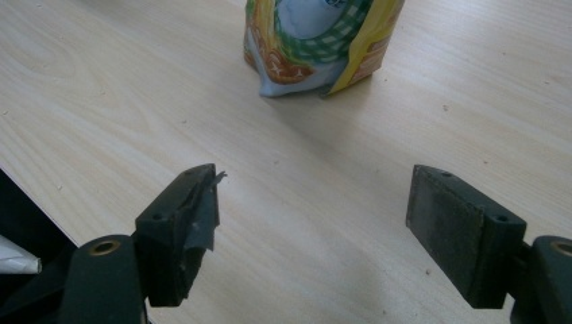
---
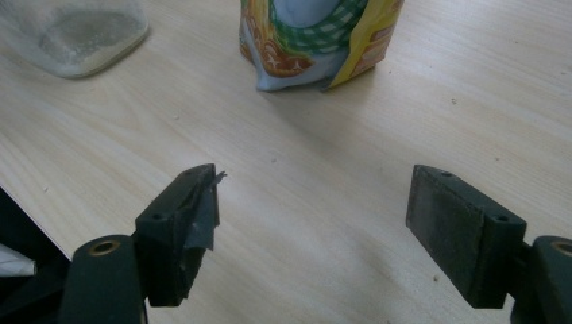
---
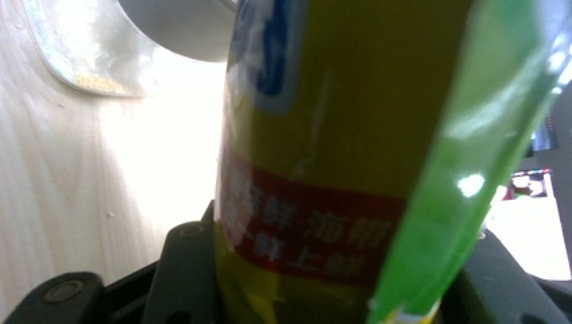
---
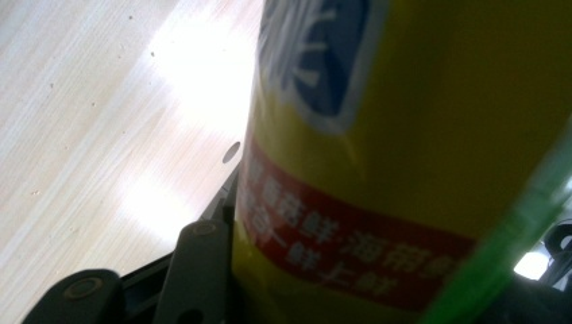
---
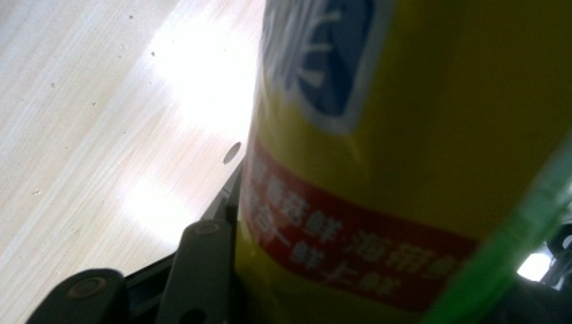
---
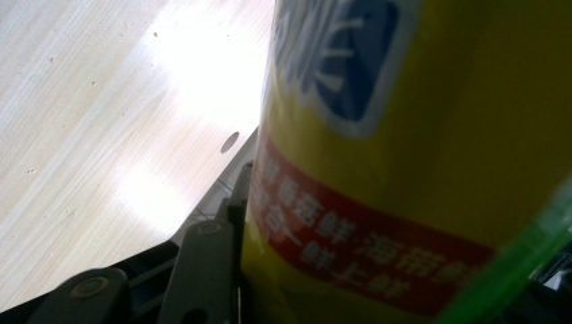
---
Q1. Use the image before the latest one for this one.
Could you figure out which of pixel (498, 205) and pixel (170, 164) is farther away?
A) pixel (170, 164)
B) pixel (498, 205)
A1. A

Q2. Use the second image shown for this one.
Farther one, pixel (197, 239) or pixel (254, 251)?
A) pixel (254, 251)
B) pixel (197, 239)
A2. A

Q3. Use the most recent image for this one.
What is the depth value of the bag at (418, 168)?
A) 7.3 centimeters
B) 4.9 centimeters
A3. B

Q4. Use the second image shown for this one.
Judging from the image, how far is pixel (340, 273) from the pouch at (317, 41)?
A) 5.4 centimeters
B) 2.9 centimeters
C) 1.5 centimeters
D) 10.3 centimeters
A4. D

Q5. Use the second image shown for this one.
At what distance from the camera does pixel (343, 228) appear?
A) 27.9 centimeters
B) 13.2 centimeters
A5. B

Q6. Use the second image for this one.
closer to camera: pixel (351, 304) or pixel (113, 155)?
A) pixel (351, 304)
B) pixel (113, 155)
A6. A

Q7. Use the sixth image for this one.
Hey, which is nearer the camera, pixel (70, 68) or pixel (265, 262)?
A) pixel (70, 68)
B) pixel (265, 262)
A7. B

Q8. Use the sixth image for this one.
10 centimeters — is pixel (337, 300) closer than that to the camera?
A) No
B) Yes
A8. B

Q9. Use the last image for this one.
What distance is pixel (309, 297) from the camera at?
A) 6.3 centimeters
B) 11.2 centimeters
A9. A

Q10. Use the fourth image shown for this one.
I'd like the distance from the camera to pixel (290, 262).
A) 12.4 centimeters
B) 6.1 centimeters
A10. B

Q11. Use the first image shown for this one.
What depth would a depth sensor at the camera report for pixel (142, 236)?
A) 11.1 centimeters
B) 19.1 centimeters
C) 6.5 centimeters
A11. C

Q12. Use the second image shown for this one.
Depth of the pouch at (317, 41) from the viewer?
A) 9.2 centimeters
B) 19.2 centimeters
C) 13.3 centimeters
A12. C

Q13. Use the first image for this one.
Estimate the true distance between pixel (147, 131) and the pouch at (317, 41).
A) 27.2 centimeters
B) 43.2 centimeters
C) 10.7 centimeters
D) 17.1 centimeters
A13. C

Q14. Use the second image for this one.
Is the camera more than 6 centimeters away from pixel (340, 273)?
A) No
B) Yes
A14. B

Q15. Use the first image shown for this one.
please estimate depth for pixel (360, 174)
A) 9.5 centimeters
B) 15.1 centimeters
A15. B

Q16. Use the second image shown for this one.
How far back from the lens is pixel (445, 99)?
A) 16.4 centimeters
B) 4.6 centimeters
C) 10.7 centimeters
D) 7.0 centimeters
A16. A

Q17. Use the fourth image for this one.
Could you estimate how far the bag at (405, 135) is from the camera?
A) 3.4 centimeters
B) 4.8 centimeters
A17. B

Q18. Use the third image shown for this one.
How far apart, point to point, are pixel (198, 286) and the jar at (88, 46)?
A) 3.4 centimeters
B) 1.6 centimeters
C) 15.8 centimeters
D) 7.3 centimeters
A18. C

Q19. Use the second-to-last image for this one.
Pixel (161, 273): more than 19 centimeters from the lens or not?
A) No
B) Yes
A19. A

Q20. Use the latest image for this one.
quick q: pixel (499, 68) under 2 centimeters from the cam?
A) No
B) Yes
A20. A

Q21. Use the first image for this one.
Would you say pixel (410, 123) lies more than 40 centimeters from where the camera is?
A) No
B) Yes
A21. A

